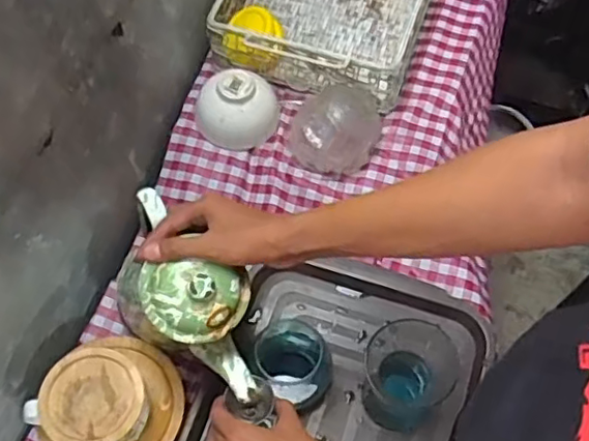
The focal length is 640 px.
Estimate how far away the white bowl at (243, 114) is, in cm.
83.0
